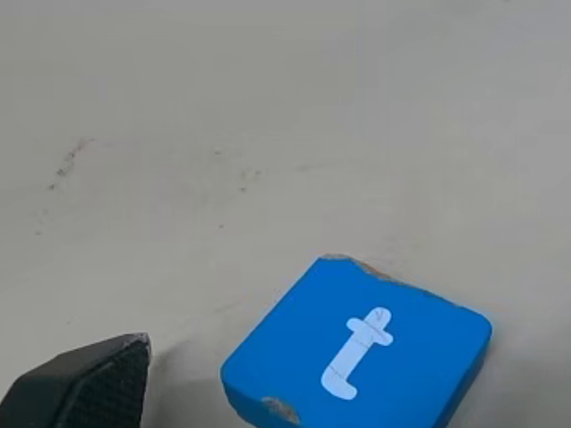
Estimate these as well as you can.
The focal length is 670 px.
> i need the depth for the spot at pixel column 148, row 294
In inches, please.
Approx. 4.9 in
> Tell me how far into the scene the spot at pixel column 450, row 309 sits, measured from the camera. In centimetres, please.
Approx. 10.3 cm
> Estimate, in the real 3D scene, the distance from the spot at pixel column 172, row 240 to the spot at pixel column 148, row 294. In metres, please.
Approx. 0.014 m
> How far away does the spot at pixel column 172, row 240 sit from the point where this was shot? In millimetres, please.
Approx. 133 mm
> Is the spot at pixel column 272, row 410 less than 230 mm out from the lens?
Yes
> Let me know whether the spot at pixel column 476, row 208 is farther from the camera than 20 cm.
No
